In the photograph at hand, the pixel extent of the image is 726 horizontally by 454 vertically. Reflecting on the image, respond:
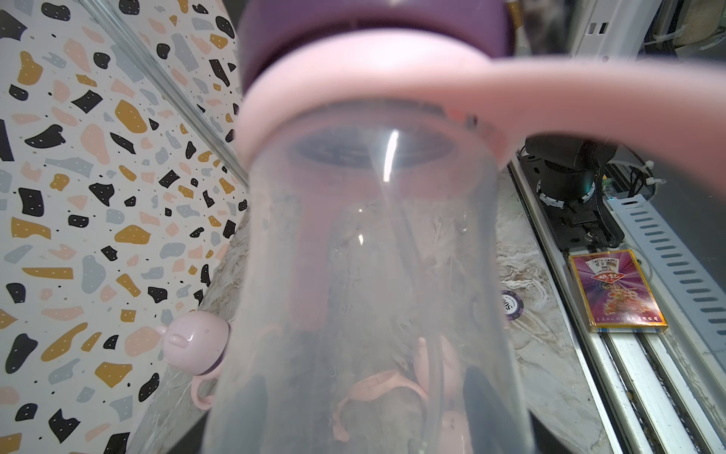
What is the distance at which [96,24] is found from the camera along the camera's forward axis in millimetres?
527

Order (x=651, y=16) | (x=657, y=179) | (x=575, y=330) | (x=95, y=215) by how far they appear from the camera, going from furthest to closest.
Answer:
(x=95, y=215) → (x=657, y=179) → (x=575, y=330) → (x=651, y=16)

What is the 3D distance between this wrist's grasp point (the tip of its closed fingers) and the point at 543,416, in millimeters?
297

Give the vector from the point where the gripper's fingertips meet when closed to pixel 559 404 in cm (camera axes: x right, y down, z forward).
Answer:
(21.8, 12.0, 17.8)

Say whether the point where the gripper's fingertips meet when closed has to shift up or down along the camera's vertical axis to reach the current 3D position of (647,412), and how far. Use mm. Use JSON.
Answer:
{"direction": "down", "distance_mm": 111}

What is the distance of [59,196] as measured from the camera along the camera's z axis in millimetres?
447

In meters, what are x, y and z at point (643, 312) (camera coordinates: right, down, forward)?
(0.317, 0.079, 0.281)

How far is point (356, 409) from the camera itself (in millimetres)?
72

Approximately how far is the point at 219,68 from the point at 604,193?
0.829m

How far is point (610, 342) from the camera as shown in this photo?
288 millimetres

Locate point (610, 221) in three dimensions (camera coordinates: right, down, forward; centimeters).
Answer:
(35.4, -2.1, 35.5)

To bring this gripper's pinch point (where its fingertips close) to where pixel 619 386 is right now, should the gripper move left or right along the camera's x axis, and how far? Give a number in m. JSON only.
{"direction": "right", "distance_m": 0.275}

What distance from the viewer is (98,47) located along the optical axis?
52.7 cm

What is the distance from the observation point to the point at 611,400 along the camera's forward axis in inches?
10.36

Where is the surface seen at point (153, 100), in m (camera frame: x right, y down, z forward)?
(-0.499, -0.309, 0.613)

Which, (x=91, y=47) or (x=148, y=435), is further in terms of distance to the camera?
(x=91, y=47)

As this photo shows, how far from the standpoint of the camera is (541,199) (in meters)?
0.411

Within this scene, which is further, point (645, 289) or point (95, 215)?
point (95, 215)

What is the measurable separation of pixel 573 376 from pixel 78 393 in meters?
0.745

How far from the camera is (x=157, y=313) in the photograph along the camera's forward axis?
1.837 ft

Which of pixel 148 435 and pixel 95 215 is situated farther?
pixel 95 215

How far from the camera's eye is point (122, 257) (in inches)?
20.32

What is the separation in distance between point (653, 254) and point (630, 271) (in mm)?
48

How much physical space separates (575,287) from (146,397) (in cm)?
78.2

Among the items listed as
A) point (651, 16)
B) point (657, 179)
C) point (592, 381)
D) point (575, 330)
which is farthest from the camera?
point (657, 179)

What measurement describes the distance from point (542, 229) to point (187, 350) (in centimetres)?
51.2

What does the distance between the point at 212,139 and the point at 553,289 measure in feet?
2.829
